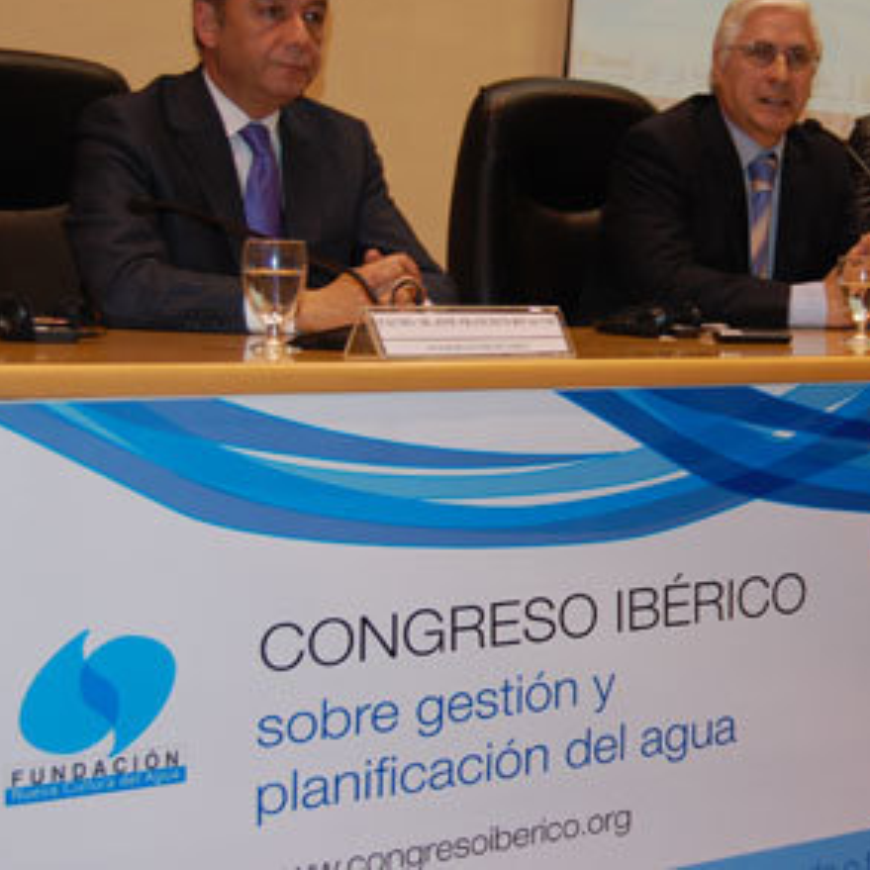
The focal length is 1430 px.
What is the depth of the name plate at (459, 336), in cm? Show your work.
Edges: (349, 333), (567, 330)
True size ≈ 19.6 cm
Size in pixels = sqrt((567 - 349)^2 + (333 - 330)^2) = 218 px
Depth = focal length * true size / size in pixels = 1430 * 19.6 / 218 = 128.6 cm
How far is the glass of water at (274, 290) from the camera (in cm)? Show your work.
Edges: (274, 239), (274, 358)
True size ≈ 12.0 cm
Size in pixels = 358 - 239 = 119 px
Depth = focal length * true size / size in pixels = 1430 * 12.0 / 119 = 144.2 cm
